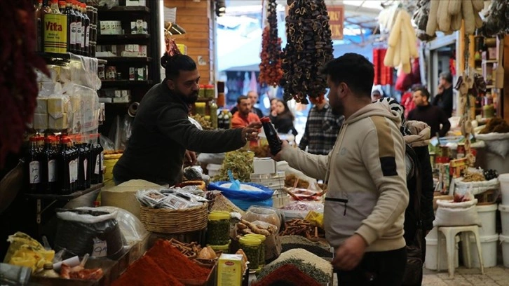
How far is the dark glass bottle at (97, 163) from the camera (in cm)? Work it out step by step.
Opposite edges: (98, 136), (98, 183)
Physical size ≈ 27.4 cm
Size in pixels = 183 - 136 = 47 px
Focal length ≈ 650 px
Distance = focal length * physical size / size in pixels = 650 * 27.4 / 47 = 378.9 cm
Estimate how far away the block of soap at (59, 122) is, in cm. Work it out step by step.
Opposite edges: (47, 121), (68, 121)
Physical size ≈ 10.8 cm
Size in pixels = 68 - 47 = 21 px
Distance = focal length * physical size / size in pixels = 650 * 10.8 / 21 = 334.3 cm
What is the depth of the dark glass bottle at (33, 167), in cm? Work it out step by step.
Opposite edges: (35, 135), (32, 193)
Physical size ≈ 29.5 cm
Size in pixels = sqrt((35 - 32)^2 + (193 - 135)^2) = 58 px
Distance = focal length * physical size / size in pixels = 650 * 29.5 / 58 = 330.6 cm
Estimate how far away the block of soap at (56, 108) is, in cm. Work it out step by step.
Opposite edges: (56, 97), (56, 118)
Physical size ≈ 11.4 cm
Size in pixels = 118 - 97 = 21 px
Distance = focal length * physical size / size in pixels = 650 * 11.4 / 21 = 352.9 cm
